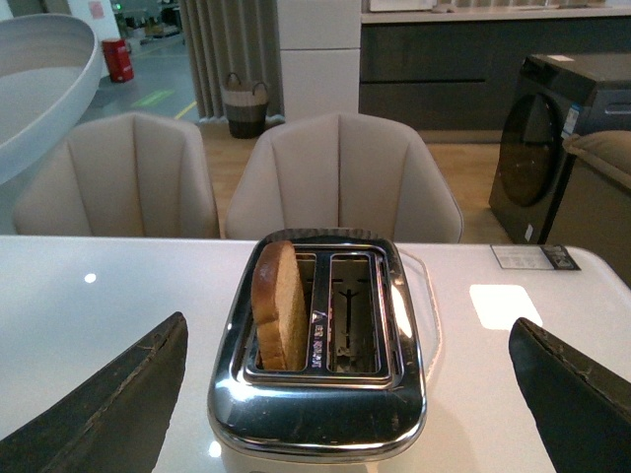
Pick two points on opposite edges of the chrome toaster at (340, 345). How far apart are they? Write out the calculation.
Physical size ≈ 15.3 cm
Edge pixels: (220, 345), (419, 345)
Size in the image = 419 − 220 = 199 px
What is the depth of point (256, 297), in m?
0.289
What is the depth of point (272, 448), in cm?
23.9
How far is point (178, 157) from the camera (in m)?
0.915
